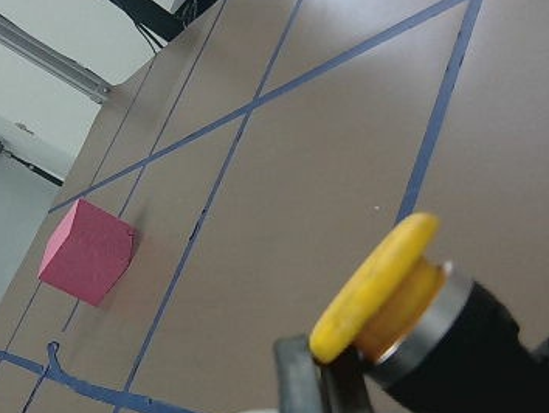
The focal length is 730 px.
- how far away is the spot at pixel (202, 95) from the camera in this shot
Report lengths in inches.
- 27.8in
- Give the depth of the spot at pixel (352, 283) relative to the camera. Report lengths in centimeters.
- 14.8cm
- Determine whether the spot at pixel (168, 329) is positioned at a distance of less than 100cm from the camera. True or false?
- true
